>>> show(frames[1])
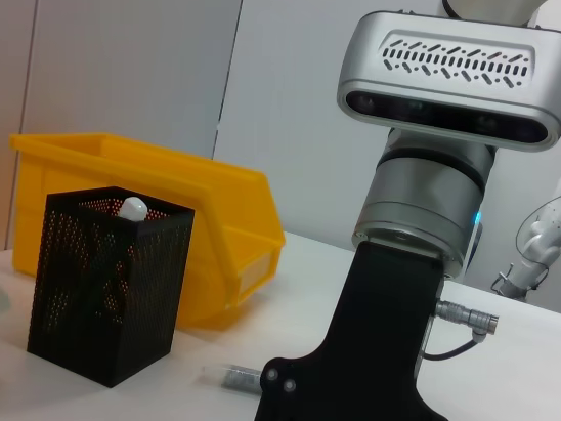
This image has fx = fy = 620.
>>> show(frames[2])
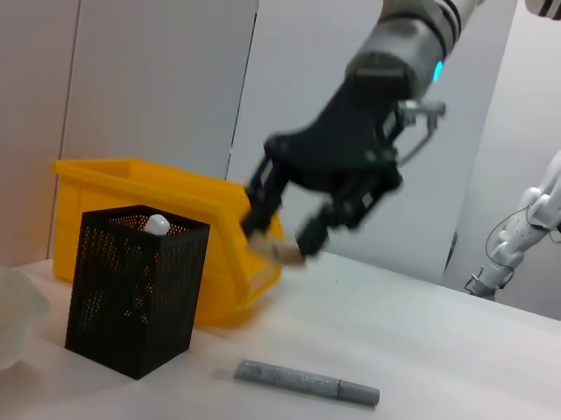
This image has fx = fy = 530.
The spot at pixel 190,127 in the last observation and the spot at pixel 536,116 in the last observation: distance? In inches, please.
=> Looks like 84.2 inches.
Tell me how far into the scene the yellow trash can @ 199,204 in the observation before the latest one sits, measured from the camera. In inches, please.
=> Somewhere near 18.7 inches.
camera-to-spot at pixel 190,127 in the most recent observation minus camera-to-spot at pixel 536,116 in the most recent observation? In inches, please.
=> Approximately -65.1 inches.
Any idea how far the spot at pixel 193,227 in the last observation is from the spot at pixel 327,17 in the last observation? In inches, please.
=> Just about 22.4 inches.
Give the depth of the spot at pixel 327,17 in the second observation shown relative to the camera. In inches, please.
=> The spot at pixel 327,17 in the second observation shown sits about 34.6 inches away.
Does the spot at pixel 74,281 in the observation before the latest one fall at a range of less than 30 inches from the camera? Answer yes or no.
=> Yes
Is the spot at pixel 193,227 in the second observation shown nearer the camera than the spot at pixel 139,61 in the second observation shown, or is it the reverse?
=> The spot at pixel 193,227 in the second observation shown is closest.
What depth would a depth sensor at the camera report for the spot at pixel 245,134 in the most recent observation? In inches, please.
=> Somewhere near 37.3 inches.
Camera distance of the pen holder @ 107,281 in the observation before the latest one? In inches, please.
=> Its depth is about 15.2 inches.
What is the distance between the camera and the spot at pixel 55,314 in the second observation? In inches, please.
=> About 18.6 inches.
